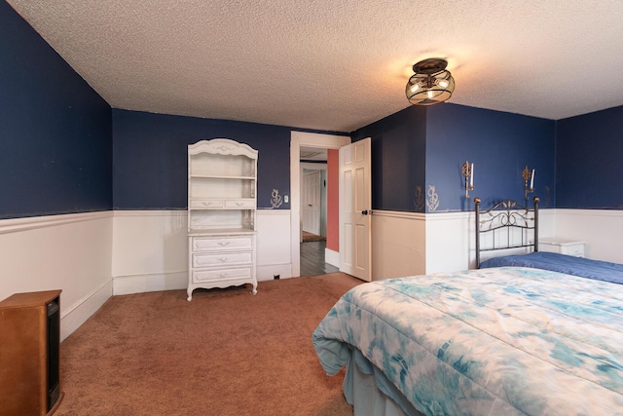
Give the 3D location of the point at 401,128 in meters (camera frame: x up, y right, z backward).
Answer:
(0.98, 1.11, -3.61)

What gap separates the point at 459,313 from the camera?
1109 millimetres

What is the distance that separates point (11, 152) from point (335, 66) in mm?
2268

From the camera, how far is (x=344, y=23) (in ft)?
6.12

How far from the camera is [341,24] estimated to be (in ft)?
6.15

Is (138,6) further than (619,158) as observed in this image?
No

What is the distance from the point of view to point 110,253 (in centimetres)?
348

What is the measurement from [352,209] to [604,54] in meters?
2.94

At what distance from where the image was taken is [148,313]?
2959mm

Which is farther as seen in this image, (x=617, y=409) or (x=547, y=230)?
(x=547, y=230)

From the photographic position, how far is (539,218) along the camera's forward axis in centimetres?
399

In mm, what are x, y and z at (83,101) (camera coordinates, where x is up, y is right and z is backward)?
(981, -2111, -2709)

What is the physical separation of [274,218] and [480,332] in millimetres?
3502

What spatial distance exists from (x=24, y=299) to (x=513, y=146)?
15.9 feet

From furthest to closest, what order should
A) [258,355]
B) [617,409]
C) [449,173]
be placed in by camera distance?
[449,173] > [258,355] > [617,409]

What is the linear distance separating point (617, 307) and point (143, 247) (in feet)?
13.7

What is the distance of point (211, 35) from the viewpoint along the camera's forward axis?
78.8 inches

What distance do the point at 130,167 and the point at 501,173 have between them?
463cm

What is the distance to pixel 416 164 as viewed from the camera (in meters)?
3.38

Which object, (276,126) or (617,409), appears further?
(276,126)

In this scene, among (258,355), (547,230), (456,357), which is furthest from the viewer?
(547,230)

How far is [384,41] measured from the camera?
2.05m

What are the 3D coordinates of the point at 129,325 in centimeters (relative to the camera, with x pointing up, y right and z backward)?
(-107, -164, -265)
